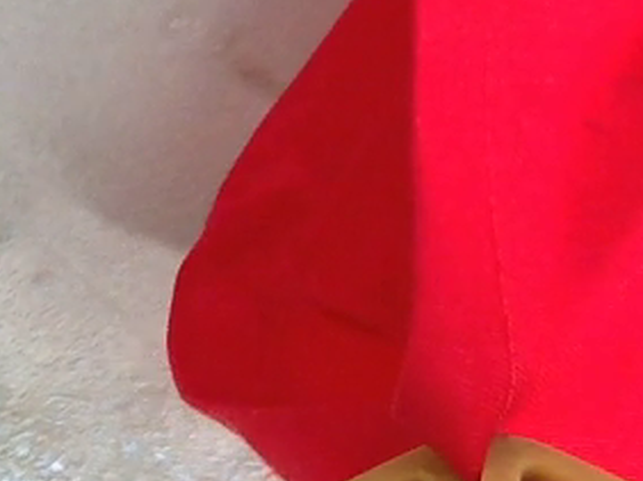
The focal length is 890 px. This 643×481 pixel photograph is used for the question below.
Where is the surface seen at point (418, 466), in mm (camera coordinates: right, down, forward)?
(9, 21, 86)

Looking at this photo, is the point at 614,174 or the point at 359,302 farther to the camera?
the point at 614,174

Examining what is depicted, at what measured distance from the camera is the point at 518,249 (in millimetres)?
190

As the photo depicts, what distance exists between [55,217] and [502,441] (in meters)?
0.097

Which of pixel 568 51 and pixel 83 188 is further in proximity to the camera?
pixel 568 51

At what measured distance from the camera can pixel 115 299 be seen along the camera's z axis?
0.164 m

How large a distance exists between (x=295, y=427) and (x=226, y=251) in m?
0.035

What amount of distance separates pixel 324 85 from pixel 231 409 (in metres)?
0.062

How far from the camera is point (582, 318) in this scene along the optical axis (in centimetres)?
19.3

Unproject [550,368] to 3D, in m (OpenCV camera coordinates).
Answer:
(0.050, 0.028, 0.193)

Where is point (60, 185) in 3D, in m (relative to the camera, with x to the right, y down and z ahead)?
(-0.044, -0.010, 0.160)

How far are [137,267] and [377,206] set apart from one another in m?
0.044

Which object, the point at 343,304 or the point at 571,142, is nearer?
the point at 343,304

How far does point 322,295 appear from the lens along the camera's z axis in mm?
169

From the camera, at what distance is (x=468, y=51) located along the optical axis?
0.186 metres

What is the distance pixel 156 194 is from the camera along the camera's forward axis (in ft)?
0.542

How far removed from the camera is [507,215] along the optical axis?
0.621 feet

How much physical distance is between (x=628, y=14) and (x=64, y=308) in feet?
0.449

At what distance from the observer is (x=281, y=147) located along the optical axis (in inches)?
6.75

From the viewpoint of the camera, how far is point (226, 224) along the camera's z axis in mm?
170

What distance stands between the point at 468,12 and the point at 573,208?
50 mm
